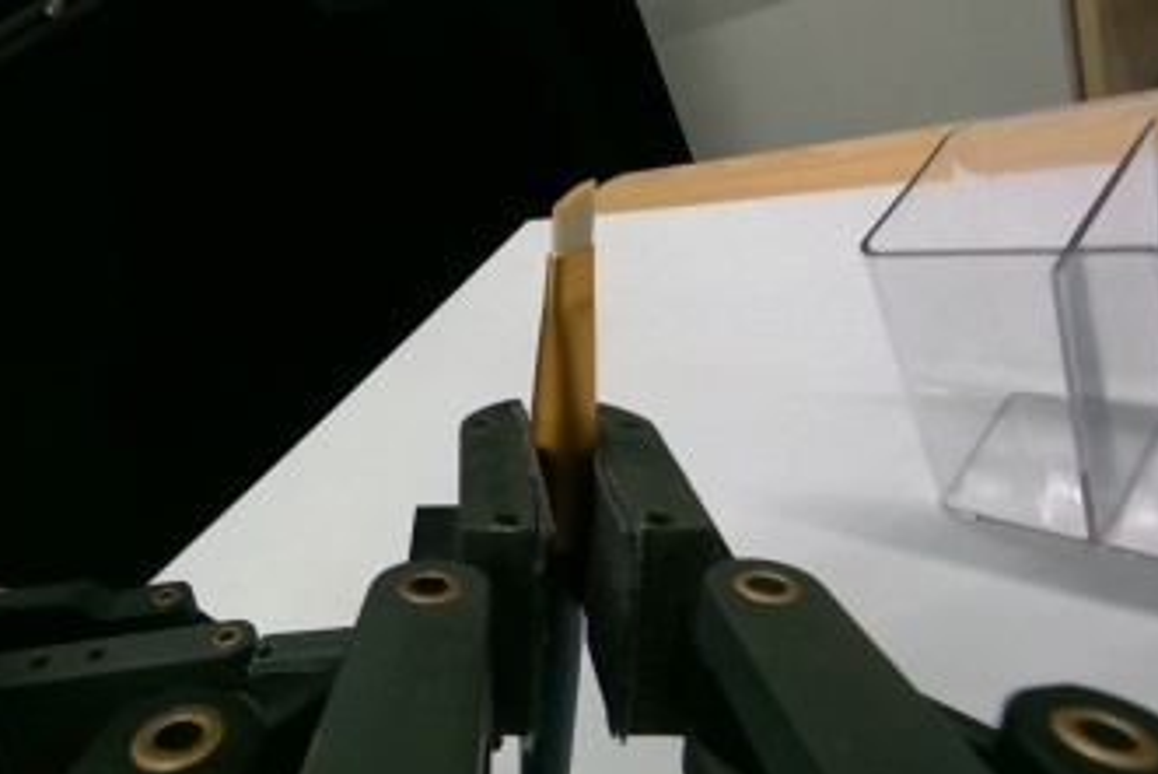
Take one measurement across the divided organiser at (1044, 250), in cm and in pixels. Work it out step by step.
True span ≈ 11.3 cm
Edges: (1044, 113), (1044, 530)
Span in pixels = 530 − 113 = 417 px
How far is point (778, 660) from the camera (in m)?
0.061
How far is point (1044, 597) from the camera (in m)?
0.206
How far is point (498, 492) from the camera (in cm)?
8.5
